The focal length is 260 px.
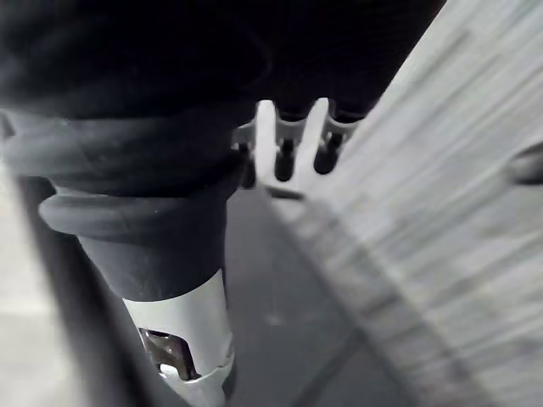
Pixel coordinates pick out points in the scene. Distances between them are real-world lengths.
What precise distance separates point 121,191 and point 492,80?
67.8 cm

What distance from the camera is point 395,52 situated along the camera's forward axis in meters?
0.066

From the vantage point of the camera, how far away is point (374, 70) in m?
0.071

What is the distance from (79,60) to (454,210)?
0.641 metres

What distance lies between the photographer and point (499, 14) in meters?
0.467

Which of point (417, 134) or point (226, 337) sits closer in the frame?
point (226, 337)

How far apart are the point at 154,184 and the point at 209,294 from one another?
38mm

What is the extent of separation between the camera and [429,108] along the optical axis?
547 mm

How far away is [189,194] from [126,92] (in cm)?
2.3

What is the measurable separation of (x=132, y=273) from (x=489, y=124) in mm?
654

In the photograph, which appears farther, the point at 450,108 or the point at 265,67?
the point at 450,108

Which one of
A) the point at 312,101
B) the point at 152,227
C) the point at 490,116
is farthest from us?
the point at 490,116

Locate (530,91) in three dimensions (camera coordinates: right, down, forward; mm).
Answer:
(476, -221, 449)

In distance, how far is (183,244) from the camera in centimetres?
6.3

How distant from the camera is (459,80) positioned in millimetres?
513

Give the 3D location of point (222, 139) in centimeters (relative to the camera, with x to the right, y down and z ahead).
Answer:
(-1.0, -1.8, 6.0)

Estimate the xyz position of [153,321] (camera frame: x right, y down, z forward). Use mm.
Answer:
(-31, 30, 72)

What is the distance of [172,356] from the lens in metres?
0.080

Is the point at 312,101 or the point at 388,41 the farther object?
the point at 312,101

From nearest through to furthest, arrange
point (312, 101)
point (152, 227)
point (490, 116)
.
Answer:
point (152, 227) → point (312, 101) → point (490, 116)

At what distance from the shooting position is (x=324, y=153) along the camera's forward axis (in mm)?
155

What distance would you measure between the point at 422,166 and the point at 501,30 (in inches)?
10.88

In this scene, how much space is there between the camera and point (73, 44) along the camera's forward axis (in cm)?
3.5
